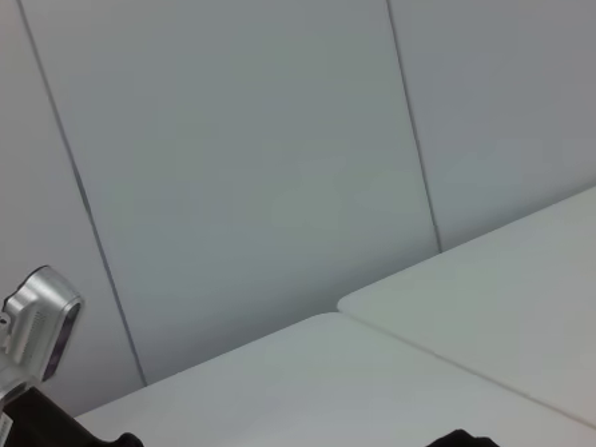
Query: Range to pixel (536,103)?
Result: 103.3 centimeters.
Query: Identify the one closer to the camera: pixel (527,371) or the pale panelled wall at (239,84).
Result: Pixel (527,371).
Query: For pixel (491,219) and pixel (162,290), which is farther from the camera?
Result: Pixel (491,219).
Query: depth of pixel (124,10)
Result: 82.0 centimeters.
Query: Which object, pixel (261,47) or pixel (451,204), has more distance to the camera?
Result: Pixel (451,204).
